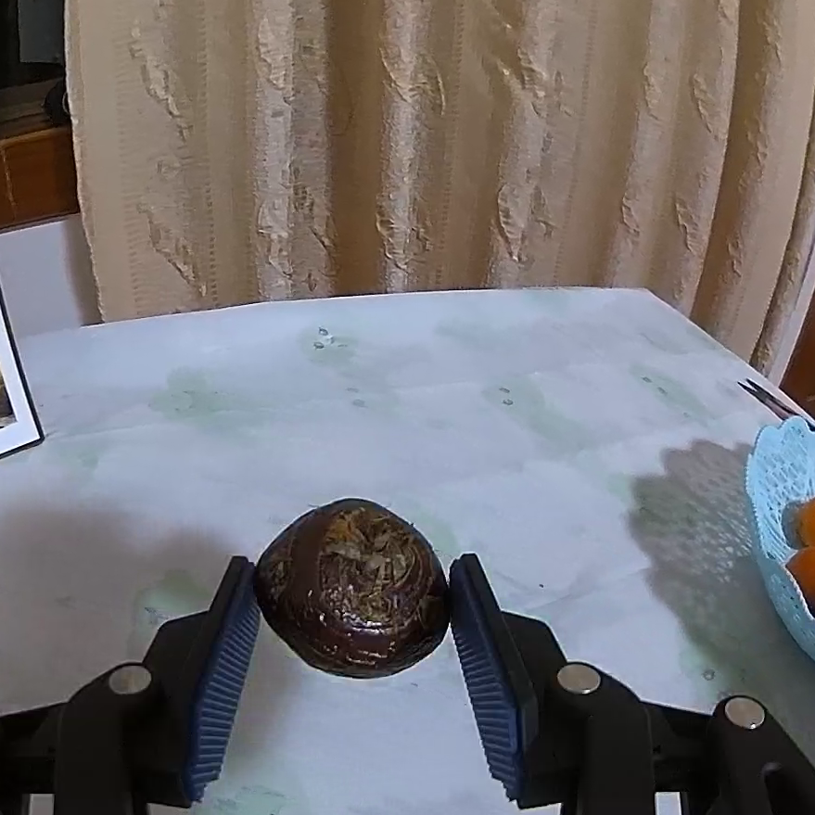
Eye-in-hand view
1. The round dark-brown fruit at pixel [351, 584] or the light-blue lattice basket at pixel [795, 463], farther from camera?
The light-blue lattice basket
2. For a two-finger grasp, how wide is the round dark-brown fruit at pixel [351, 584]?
1.5 inches
